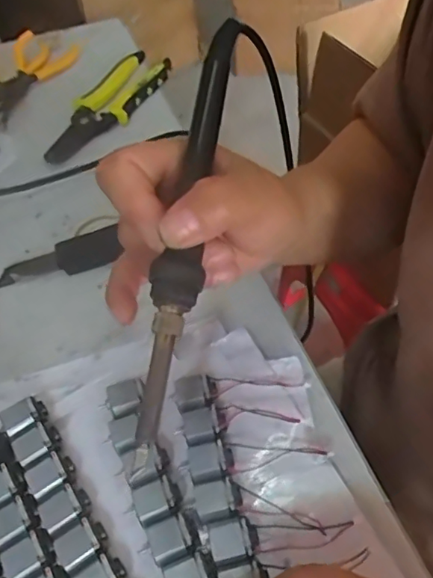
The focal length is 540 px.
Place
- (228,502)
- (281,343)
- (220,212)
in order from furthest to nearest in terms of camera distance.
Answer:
(281,343)
(228,502)
(220,212)

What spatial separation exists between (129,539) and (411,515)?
209 mm

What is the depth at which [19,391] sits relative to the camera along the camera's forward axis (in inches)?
13.06

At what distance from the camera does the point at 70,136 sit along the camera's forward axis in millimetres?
460

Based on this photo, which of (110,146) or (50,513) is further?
(110,146)

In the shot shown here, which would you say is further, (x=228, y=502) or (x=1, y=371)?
(x=1, y=371)

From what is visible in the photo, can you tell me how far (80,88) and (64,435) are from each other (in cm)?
42.4

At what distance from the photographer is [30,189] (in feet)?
1.362

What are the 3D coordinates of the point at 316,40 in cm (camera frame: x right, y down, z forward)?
(11.4, -28.2, 60.7)

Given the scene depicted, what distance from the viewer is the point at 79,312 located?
1.185ft

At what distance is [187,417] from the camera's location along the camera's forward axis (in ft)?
0.963

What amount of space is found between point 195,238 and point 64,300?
0.178m

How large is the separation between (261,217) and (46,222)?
9.35 inches

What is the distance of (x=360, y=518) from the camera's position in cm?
26.4

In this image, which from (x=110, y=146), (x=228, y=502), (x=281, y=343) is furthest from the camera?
(x=110, y=146)

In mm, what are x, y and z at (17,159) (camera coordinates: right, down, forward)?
(-170, -110, 466)

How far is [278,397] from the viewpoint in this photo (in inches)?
12.11

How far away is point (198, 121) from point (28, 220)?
0.225 m

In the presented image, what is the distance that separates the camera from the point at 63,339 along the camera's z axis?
35.0cm

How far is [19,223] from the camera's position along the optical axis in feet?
1.378

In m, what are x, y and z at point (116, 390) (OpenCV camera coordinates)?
(-0.056, 0.056, 0.304)

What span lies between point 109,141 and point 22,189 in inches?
4.09
